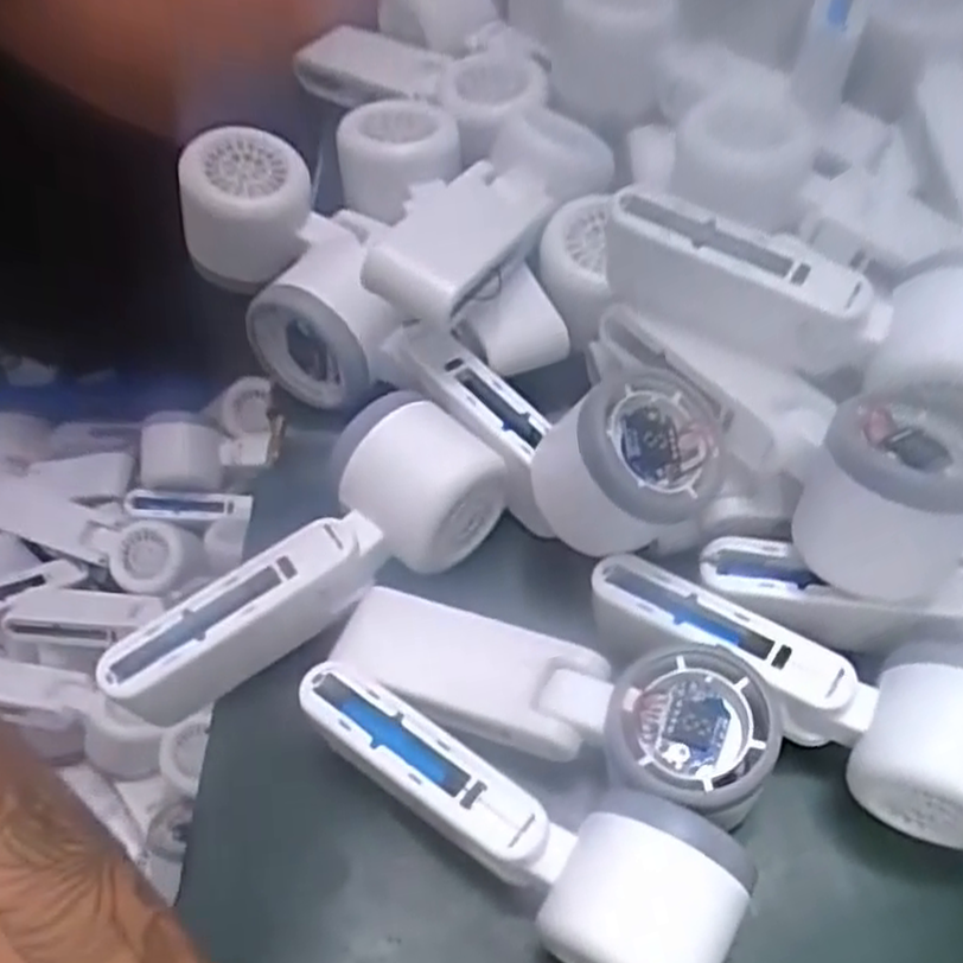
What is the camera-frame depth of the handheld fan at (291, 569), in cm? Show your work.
Edge pixels: (148, 723), (479, 439)
Real span parallel to the image plane: about 16.7 cm
Apparent span = sqrt((479 - 148)^2 + (723 - 439)^2) = 436 px
Focal length: about 950 px
Depth = focal length * real span / apparent span = 950 * 16.7 / 436 = 36.4 cm
